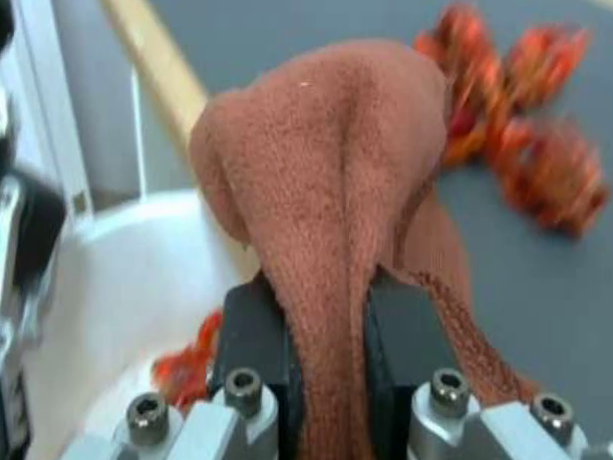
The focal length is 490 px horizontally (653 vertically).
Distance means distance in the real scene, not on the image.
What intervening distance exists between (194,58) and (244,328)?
28.9cm

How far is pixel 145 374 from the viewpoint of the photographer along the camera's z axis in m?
0.297

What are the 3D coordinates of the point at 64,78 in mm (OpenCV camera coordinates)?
(-537, -251, 1056)

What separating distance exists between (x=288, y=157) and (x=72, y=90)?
1188 millimetres

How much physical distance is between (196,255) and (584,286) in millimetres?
205

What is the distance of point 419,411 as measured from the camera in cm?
8.6

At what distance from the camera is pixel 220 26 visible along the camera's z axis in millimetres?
399

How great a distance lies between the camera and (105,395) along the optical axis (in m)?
0.283

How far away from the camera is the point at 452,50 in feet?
1.111

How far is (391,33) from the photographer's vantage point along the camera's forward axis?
412mm

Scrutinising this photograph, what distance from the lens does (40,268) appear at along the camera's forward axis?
8.70 inches

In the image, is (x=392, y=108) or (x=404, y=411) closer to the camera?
(x=404, y=411)

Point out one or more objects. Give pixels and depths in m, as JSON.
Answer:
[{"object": "towel", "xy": [342, 151], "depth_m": 0.131}]

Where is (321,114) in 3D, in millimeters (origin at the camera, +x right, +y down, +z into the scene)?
(4, -22, 129)

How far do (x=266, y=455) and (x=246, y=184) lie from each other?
54mm

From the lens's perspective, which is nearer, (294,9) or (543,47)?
(543,47)

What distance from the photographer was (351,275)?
0.116m

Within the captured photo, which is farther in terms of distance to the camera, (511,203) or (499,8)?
(499,8)
